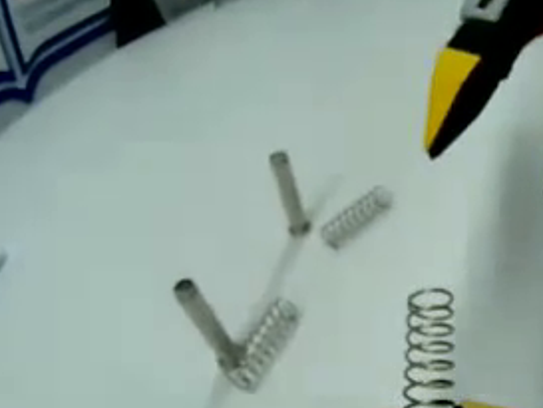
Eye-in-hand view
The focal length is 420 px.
Q1. Depth-wise, which is further back, pixel (98, 174) or pixel (60, 303)?
A1. pixel (98, 174)

Q2. Say the depth of pixel (138, 371). Answer in cm. Round it. Number only.
A2. 23

Q3. Need depth of pixel (420, 50) from the camera. Answer in cm. Round it. Number only.
A3. 50

Q4. Check whether the distance from the camera to pixel (480, 225) exceeds 60 cm. Answer yes or no.
A4. no

Q5. How far does the camera sit from pixel (353, 88)? Answer in cm. Round it. Number only.
A5. 44

Q6. depth from camera for pixel (364, 18)
Answer in cm. Round it. Number only.
A6. 69

Q7. Could you tell me how far apart pixel (420, 50) and pixel (364, 18) really are? Answer in cm. Round it. Number only.
A7. 23

